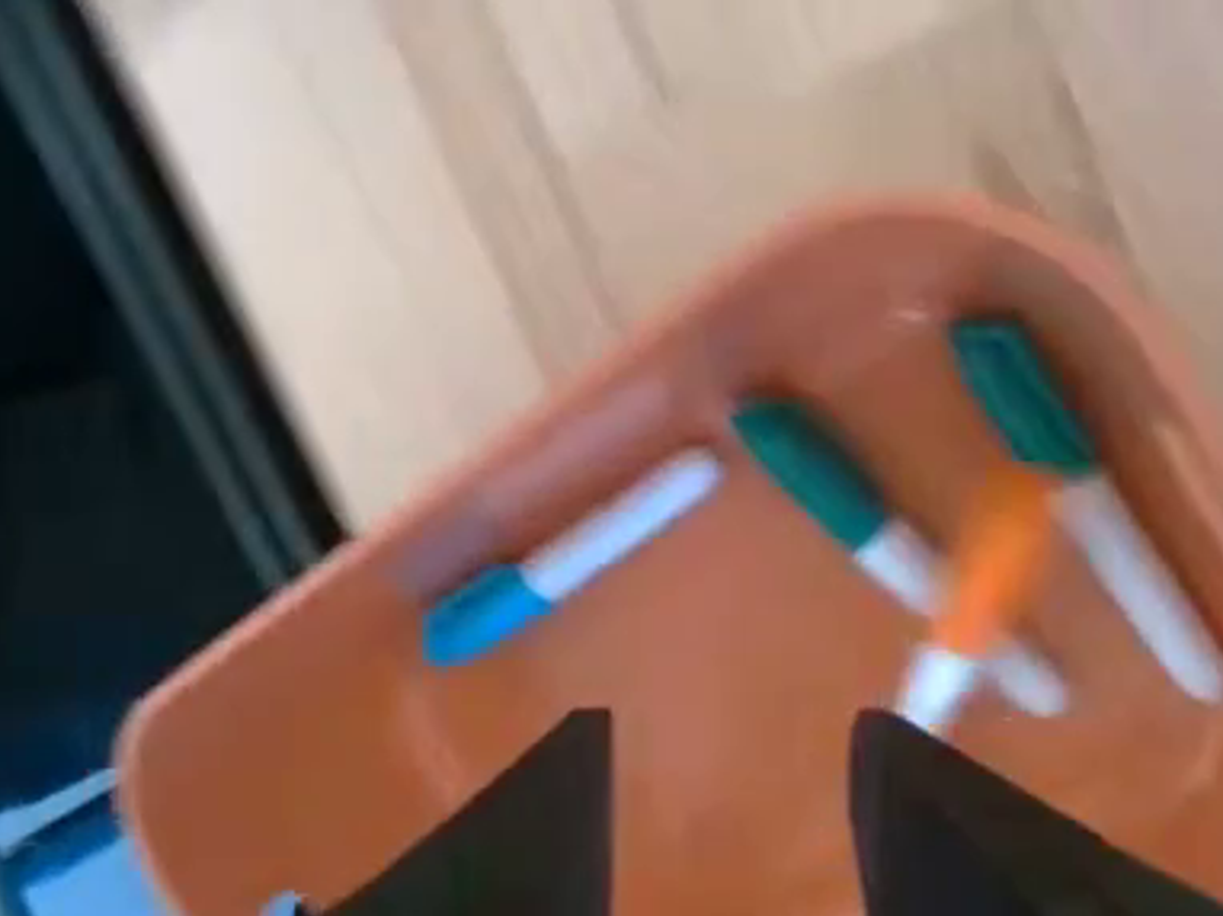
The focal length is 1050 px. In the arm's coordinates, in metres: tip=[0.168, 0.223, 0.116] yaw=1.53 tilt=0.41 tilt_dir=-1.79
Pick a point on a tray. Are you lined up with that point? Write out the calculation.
Tray: pixel (686, 693)
Spot straight below the gripper: (933, 515)
Error right in the image ~ -0.052 m
Error up in the image ~ -0.048 m
Image right, in the arm's axes = (cos(yaw), sin(yaw)) = (cos(1.53), sin(1.53)) = (0.041, 0.999)
Image up, in the arm's axes = (-sin(yaw), cos(yaw)) = (-0.999, 0.041)
Move = error right * image right + error up * image up = -0.052 * (0.041, 0.999) + (-0.048) * (-0.999, 0.041) = (0.046, -0.054) m
New position = tip + move = (0.168, 0.223) + (0.046, -0.054) = (0.214, 0.169) m
Length of the move = sqrt(0.046**2 + (-0.054)**2) = 0.071 m
Lined up (within 0.02 m)? 0.071 >= 0.02, so no
